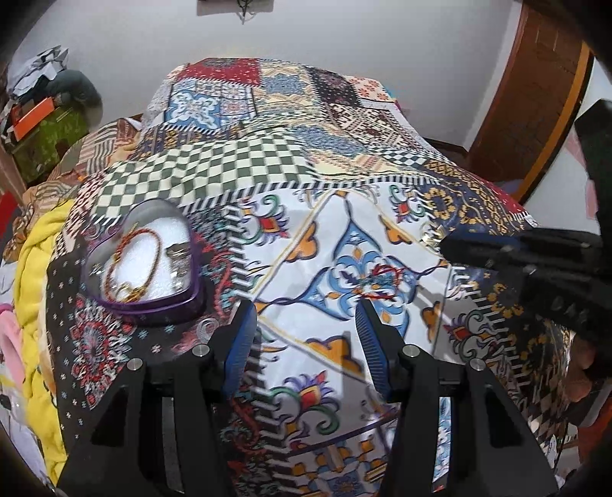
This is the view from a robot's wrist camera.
Can you tell how far the bed near (268, 180) is from the camera?
207 millimetres.
So is the purple heart-shaped tin near (144, 255) further from the camera than 300 millimetres, would you say?
No.
Please determine whether the surface at (457, 389) is closer to the camera than the surface at (331, 291).
Yes.
Tell me the distance between the camera and the surface at (448, 419).
113 millimetres.
How far is the purple heart-shaped tin near (144, 255) away from the bed near (268, 180)?
126 millimetres.
